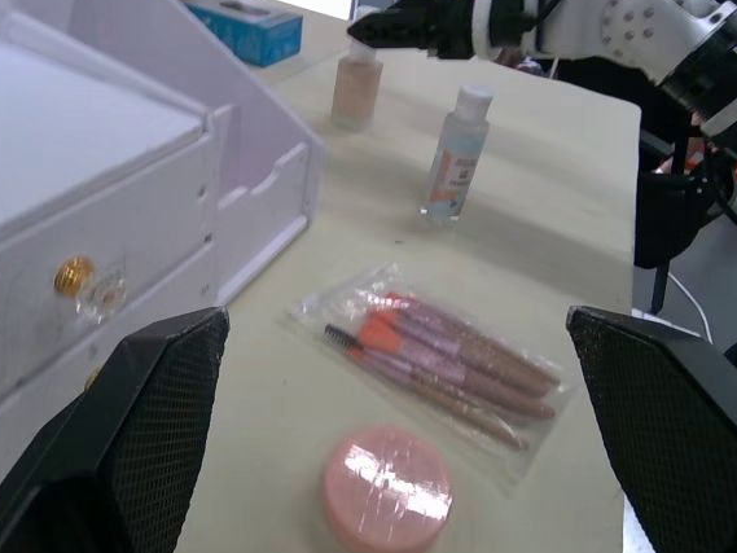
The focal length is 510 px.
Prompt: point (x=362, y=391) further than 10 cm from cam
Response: Yes

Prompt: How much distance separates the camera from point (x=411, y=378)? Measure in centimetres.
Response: Looking through the camera, point (x=411, y=378) is about 27.7 cm away.

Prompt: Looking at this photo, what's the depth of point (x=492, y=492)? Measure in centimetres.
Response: The distance between the lens and point (x=492, y=492) is 23.6 cm.

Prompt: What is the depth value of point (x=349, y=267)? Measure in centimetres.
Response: From where the picture was taken, point (x=349, y=267) is about 34.3 cm away.

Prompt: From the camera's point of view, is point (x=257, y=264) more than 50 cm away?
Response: No

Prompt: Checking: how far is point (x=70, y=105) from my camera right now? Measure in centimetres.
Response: The depth of point (x=70, y=105) is 20.1 cm.

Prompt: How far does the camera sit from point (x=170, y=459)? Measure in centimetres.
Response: The camera sees point (x=170, y=459) at a depth of 7.1 cm.

